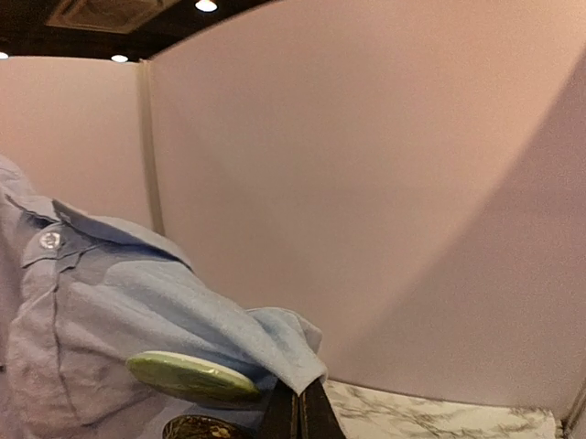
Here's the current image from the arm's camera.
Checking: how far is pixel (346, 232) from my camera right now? Roughly 62.6 cm.
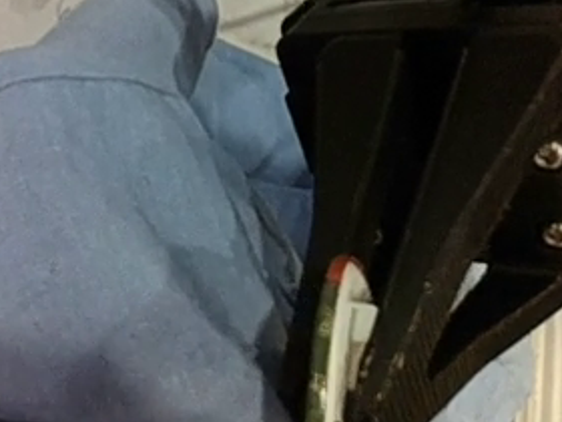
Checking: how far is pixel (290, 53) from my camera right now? Roughly 15.7 cm.
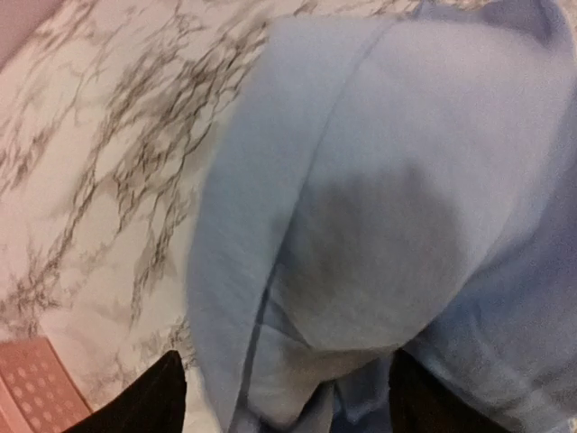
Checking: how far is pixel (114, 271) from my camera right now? Roughly 23.7 cm.
